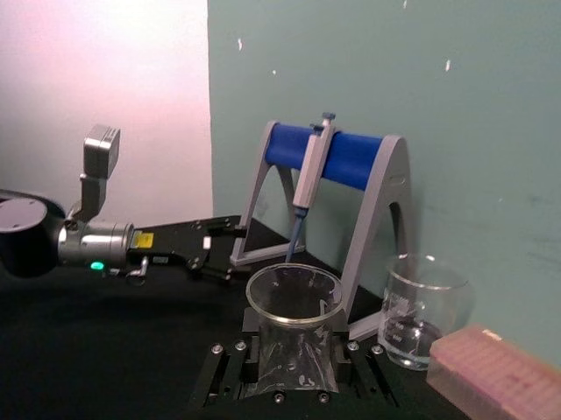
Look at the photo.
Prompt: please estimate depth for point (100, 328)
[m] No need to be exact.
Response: 0.47 meters

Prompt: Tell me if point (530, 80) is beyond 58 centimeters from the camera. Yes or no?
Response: no

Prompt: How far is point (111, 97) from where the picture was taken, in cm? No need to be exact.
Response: 97 centimeters

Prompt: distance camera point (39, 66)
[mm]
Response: 876 millimeters

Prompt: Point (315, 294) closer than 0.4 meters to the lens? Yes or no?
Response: yes

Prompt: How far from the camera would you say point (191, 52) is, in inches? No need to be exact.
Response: 41 inches

